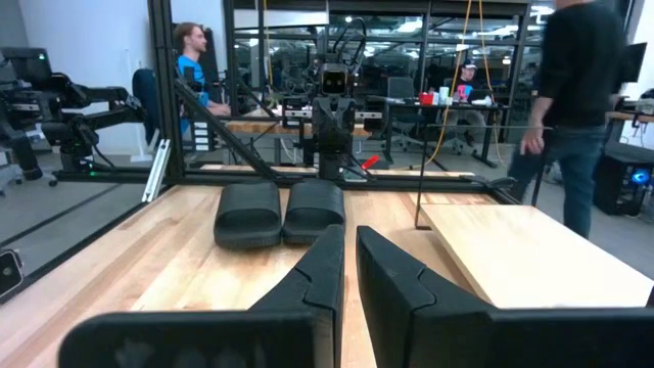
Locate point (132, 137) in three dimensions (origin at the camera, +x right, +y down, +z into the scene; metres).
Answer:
(-2.173, -0.488, 3.731)

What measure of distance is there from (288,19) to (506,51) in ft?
9.540

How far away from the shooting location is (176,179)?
76.9cm

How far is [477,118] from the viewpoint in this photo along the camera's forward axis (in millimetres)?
4477

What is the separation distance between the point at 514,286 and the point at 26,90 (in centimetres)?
93.4

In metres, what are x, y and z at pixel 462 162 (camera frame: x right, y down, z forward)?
(1.852, -0.255, 4.492)

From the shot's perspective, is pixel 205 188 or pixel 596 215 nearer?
pixel 205 188

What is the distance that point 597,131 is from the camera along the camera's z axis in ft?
5.409

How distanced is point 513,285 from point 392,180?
477mm

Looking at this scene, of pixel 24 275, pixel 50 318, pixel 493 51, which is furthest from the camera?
pixel 493 51

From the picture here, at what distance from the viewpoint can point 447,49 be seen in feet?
14.502

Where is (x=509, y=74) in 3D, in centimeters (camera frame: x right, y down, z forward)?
(247.8, -143.6, 445.2)

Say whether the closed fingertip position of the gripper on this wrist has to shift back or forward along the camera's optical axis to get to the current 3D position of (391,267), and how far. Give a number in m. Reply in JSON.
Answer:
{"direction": "back", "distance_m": 0.033}

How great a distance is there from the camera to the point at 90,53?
3.683 meters

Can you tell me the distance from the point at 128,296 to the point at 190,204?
11.43 inches

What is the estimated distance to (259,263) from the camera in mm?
459

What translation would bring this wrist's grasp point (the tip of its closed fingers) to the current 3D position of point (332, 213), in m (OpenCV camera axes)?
(0.001, 0.033, 0.421)

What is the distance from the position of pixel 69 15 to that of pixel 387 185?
14.549 feet

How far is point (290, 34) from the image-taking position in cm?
421.6

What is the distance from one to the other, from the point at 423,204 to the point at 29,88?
825 mm

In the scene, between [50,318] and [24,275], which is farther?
[24,275]

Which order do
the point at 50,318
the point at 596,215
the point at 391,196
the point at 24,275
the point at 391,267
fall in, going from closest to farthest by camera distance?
1. the point at 391,267
2. the point at 50,318
3. the point at 24,275
4. the point at 391,196
5. the point at 596,215

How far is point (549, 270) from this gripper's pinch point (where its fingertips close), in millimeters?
368

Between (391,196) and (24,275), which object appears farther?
(391,196)

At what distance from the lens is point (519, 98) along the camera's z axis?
4.492m

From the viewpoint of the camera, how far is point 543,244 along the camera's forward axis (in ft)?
1.420

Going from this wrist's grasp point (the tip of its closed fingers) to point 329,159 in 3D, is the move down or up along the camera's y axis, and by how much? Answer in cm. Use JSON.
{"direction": "up", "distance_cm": 6.5}
